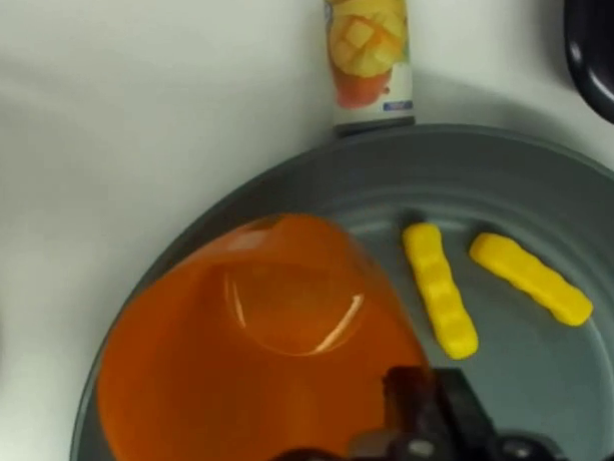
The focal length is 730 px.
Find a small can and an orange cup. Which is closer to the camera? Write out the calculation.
Small can: at (367, 16), depth: about 24.5 cm
Orange cup: at (215, 377), depth: about 20.2 cm
Compare the depths: 20.2 < 24.5
Closer to the camera: orange cup
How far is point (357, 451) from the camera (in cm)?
13.7
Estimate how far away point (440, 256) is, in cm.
26.9
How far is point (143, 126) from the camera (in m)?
0.251
